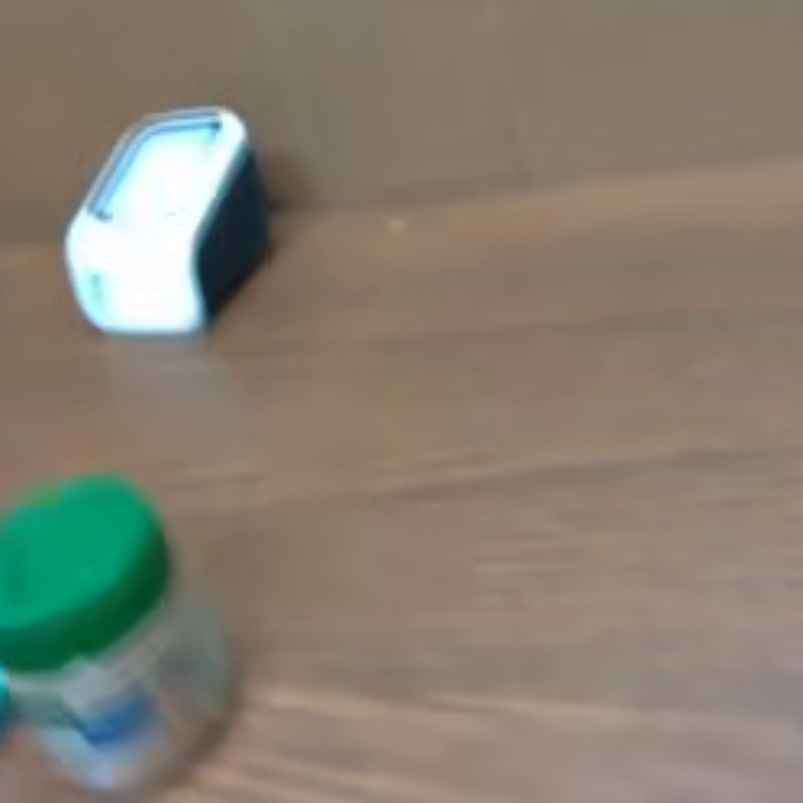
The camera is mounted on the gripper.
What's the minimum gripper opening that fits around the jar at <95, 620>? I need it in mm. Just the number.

60

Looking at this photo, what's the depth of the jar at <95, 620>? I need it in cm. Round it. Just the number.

31

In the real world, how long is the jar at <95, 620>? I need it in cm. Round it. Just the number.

10

